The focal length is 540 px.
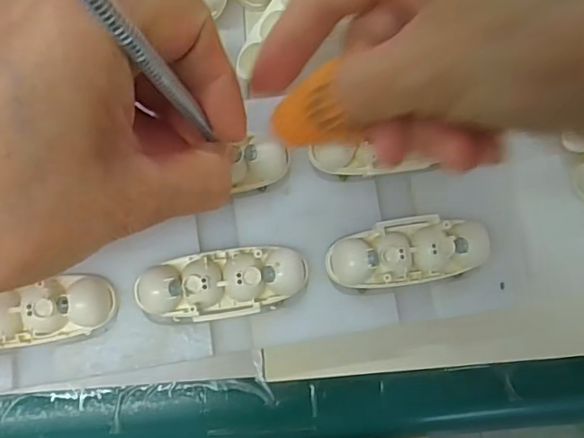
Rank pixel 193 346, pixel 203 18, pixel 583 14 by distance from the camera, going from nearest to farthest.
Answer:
pixel 583 14
pixel 203 18
pixel 193 346

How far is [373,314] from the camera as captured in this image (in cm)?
21.5

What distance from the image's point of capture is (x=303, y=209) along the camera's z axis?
8.55 inches

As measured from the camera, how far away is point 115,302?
0.671 feet

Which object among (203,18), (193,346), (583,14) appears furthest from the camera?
(193,346)

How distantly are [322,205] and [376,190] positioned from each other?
23 millimetres

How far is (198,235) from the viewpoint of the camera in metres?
0.215

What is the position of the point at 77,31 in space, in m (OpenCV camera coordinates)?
(-0.048, -0.042, 0.121)

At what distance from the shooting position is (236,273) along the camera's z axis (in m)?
0.198

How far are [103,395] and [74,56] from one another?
150mm

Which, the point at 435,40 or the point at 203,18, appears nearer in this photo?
the point at 435,40

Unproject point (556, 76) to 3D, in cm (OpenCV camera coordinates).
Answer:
(5.6, -3.0, 11.5)

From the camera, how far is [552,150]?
9.71 inches

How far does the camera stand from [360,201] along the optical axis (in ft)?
0.720

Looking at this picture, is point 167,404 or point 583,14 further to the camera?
point 167,404

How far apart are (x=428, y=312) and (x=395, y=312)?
0.014m

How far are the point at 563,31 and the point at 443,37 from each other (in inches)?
1.02

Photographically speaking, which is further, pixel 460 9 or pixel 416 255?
pixel 416 255

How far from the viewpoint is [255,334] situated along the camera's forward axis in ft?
0.686

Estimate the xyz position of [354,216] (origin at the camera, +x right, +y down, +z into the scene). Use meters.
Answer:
(0.025, -0.001, 0.218)

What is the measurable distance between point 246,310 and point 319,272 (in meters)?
0.033

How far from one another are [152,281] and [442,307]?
0.373 feet

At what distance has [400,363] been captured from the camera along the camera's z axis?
9.31 inches
